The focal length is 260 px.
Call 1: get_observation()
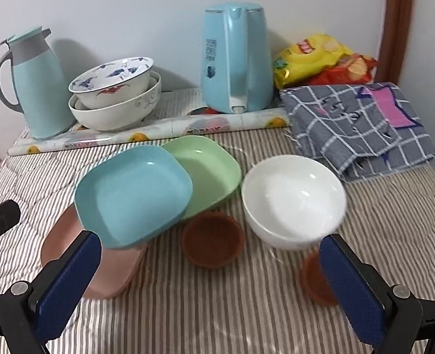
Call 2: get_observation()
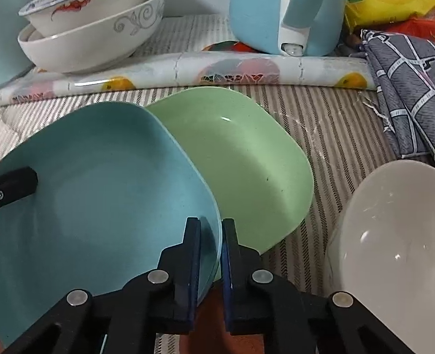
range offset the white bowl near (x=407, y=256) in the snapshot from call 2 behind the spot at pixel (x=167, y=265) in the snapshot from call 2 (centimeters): 7.0
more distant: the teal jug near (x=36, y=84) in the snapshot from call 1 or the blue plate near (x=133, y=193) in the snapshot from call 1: teal jug
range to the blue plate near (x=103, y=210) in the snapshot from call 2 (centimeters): 14.4
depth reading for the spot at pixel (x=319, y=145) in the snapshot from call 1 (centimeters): 36.1
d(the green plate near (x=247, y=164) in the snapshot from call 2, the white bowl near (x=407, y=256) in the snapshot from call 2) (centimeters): 15.3
